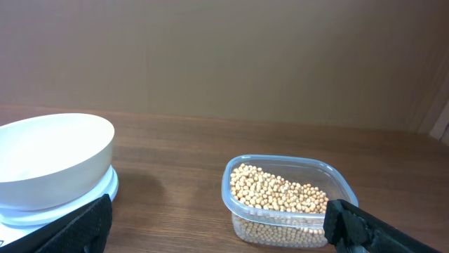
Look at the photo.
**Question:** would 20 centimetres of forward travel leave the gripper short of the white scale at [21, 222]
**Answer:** no

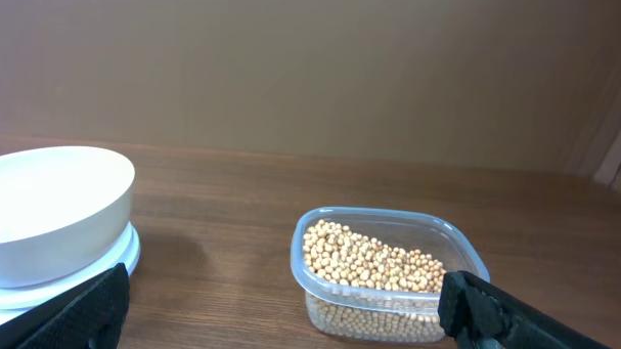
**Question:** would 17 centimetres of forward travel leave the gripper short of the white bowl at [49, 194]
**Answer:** yes

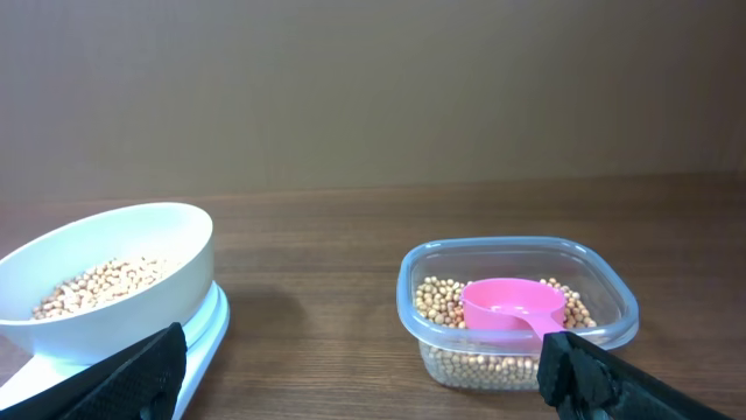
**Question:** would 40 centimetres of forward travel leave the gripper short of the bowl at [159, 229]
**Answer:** no

